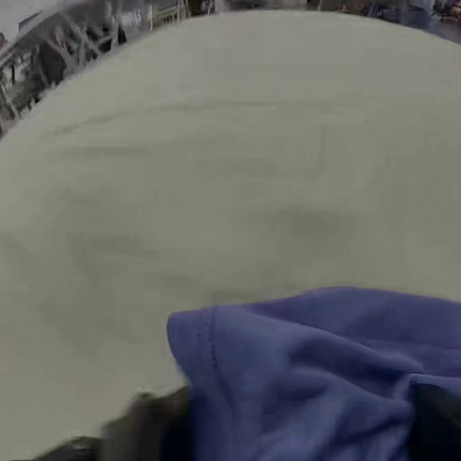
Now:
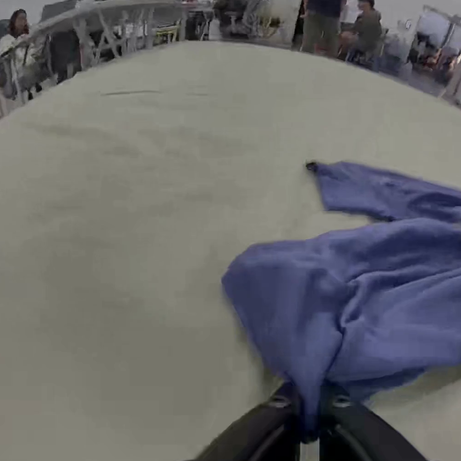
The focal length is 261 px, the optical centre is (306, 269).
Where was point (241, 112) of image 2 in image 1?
[224, 148]
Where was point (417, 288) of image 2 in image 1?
moved
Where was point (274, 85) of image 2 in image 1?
[285, 70]
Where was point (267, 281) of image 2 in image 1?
moved
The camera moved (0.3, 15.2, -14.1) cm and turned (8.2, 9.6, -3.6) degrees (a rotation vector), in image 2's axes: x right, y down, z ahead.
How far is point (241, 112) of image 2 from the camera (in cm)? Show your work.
Same point in image 1: (224, 148)
Lens distortion: too large to triangulate
Depth by eye ≈ 32.2 cm
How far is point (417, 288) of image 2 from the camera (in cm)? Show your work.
Same point in image 1: it moved, so can't triangulate
Depth by eye ≈ 13.9 cm
